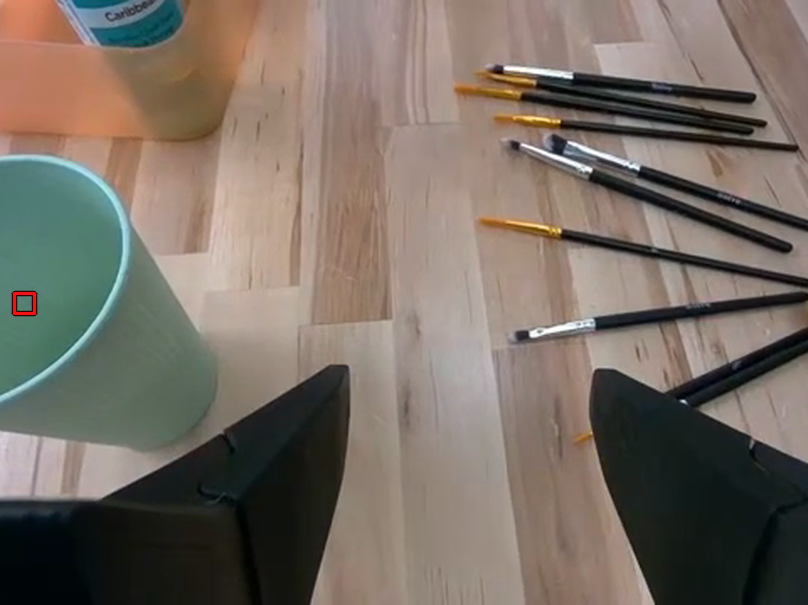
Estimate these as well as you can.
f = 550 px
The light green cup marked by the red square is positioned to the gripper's left.
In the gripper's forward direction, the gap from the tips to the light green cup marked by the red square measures 0.09 meters.
